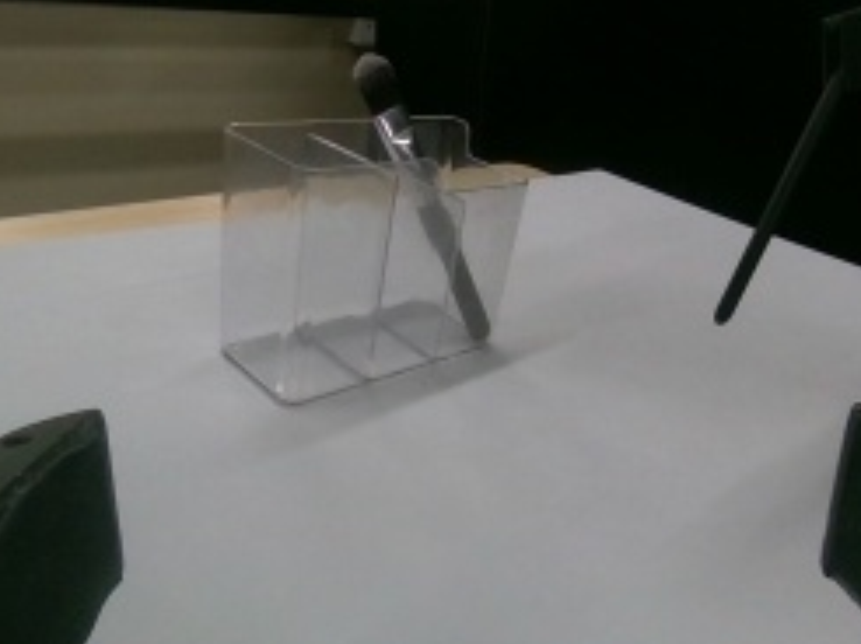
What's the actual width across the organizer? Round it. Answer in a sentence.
The true width of the organizer is 13 cm.
